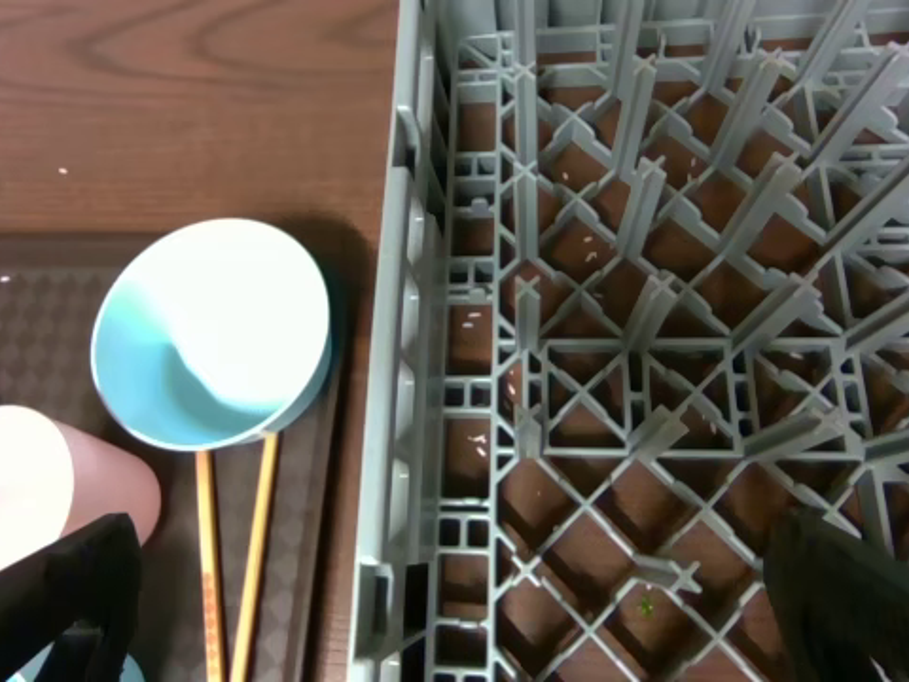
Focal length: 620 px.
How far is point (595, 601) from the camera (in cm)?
28.6
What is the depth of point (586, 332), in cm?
31.7
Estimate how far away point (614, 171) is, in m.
0.342
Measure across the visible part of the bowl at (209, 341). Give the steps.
Physical size ≈ 11.6 cm
Edge pixels: (92, 340), (328, 328)
Size in the image = √((328 − 92)² + (340 − 328)²) = 236 px
